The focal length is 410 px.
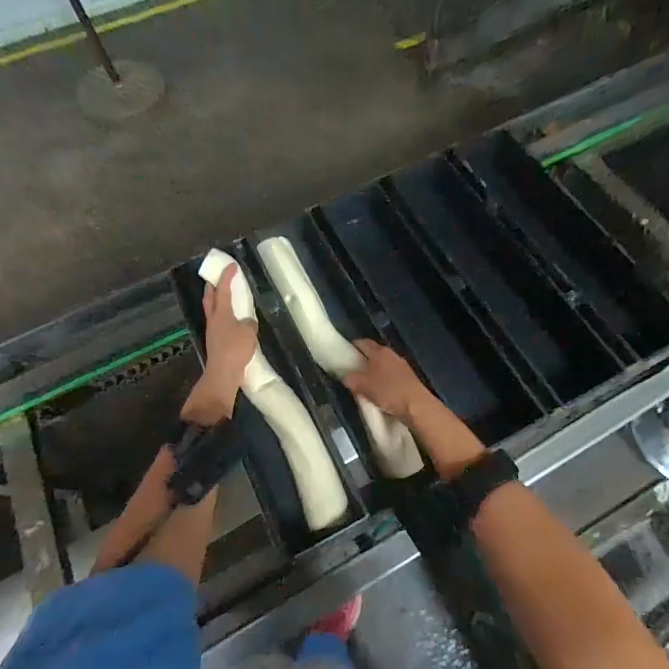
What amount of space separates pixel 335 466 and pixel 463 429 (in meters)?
0.155

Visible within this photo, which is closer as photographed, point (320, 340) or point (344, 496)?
point (344, 496)

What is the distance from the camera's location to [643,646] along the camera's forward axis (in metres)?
0.224

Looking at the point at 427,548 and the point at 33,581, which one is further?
the point at 33,581

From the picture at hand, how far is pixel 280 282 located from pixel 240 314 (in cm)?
6.6

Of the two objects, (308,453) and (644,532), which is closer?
(308,453)

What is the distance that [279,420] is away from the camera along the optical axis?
457mm

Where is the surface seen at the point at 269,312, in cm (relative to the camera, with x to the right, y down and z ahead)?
(-8.3, -2.8, 51.9)

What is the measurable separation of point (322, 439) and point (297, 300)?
0.177 meters

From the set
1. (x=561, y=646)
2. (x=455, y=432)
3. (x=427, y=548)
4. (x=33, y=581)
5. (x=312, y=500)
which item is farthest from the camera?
(x=33, y=581)

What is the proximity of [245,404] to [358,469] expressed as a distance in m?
0.139

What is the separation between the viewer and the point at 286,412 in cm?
46.3

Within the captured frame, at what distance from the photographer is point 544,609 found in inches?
9.97

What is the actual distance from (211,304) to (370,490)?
0.285 metres

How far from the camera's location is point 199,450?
0.366 meters

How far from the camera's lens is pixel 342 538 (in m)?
0.414

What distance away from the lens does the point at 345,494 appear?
1.406 ft

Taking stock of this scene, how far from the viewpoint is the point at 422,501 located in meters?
0.399

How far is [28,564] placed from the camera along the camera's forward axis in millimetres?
480

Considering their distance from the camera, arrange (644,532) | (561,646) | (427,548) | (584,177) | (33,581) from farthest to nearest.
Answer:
(584,177), (644,532), (33,581), (427,548), (561,646)

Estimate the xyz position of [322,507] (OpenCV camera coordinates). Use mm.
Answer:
(-13, 179, 424)

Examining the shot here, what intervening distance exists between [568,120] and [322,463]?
2.501ft

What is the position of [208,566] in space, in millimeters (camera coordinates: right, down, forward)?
(-111, 204, 360)
